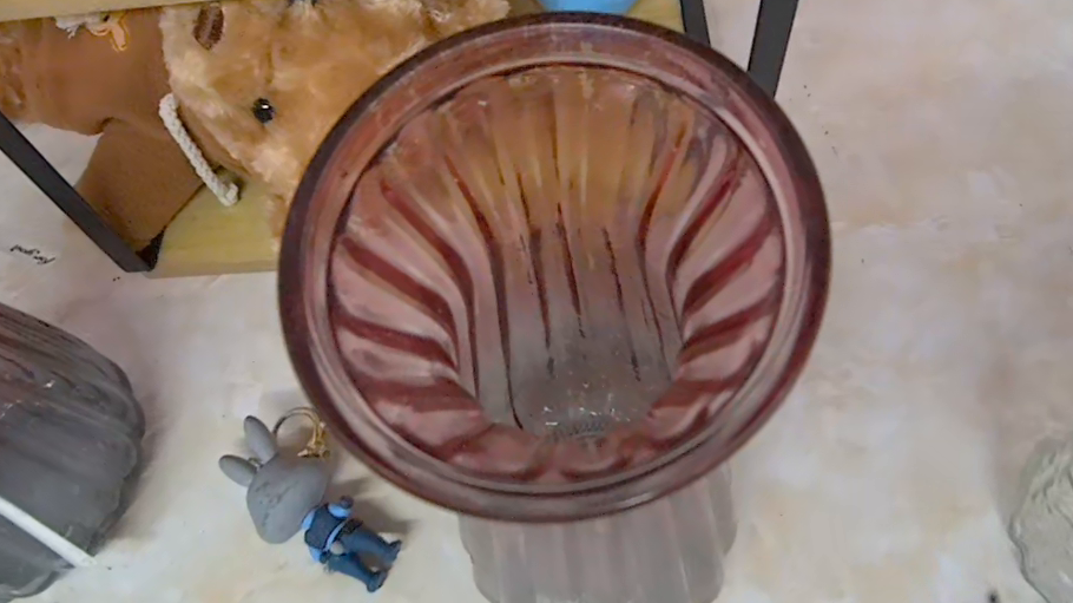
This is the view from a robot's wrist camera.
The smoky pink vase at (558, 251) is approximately 9 cm in width.
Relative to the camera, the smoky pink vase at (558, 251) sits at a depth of 20 cm.
